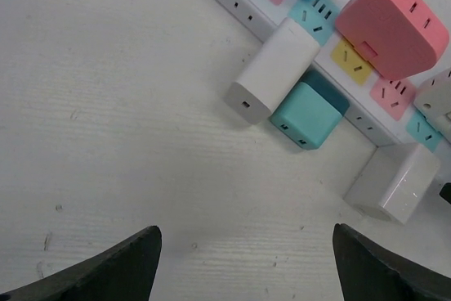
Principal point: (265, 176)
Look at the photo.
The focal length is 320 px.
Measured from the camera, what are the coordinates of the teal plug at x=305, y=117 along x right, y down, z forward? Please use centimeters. (2.9, -4.3, 22.8)
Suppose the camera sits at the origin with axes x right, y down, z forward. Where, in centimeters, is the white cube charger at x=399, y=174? (9.3, -0.2, 22.1)
